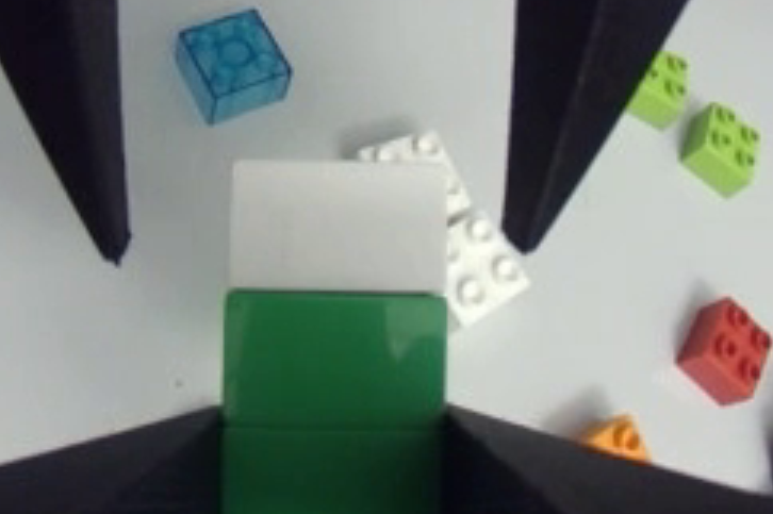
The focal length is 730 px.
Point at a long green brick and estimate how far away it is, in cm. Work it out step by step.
Position in the image: (330, 352)
Opposite edges: (225, 359), (445, 359)
Size in the image = 445 - 225 = 220 px
Physical size ≈ 3.1 cm
Distance = focal length · physical size / size in the image = 730 · 3.1 / 220 = 10.3 cm
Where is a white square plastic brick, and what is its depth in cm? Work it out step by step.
Position in the image: (340, 221)
Opposite edges: (231, 226), (442, 226)
Size in the image = 442 - 231 = 211 px
Physical size ≈ 3.0 cm
Distance = focal length · physical size / size in the image = 730 · 3.0 / 211 = 10.4 cm
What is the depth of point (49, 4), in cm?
8.5
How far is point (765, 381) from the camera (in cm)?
28.1
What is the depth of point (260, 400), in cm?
9.8
